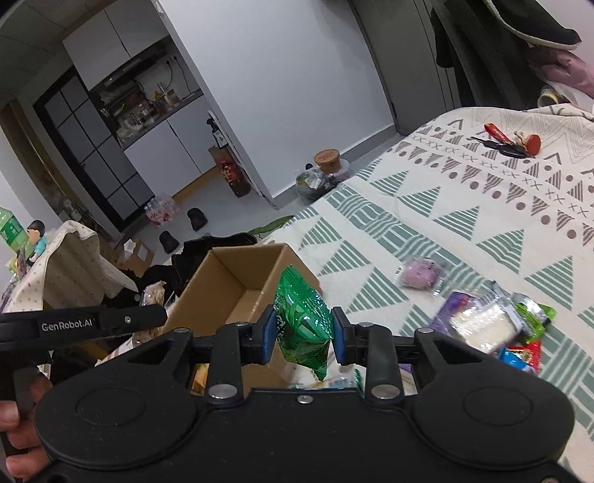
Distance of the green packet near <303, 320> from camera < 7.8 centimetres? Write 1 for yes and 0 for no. 0
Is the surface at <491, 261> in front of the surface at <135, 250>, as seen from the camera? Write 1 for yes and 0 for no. 1
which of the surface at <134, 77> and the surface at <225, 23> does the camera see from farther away The surface at <134, 77>
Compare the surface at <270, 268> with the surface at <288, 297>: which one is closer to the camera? The surface at <288, 297>
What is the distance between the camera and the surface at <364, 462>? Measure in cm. About 3.6 centimetres
